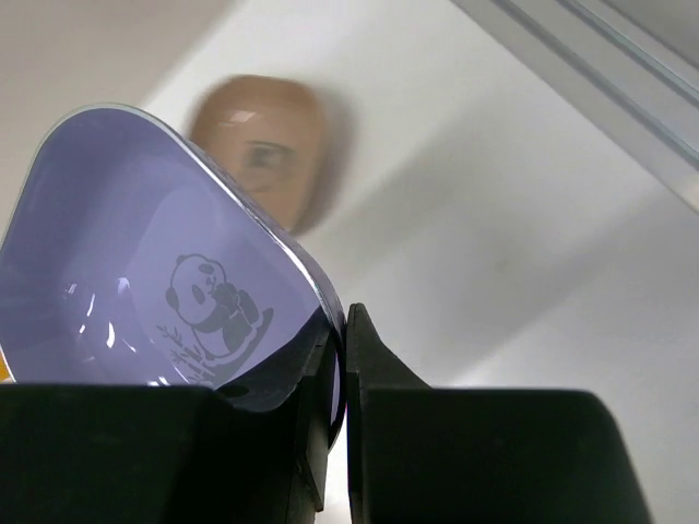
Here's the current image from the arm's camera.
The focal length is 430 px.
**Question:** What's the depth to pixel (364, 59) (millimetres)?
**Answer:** 366 millimetres

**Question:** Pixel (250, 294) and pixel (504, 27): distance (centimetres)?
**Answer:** 30.3 centimetres

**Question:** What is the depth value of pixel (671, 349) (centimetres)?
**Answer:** 25.7 centimetres

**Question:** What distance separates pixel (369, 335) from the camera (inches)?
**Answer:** 4.3 inches

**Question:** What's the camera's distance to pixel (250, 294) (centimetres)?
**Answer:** 16.8 centimetres

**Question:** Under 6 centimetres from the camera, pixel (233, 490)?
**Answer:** Yep

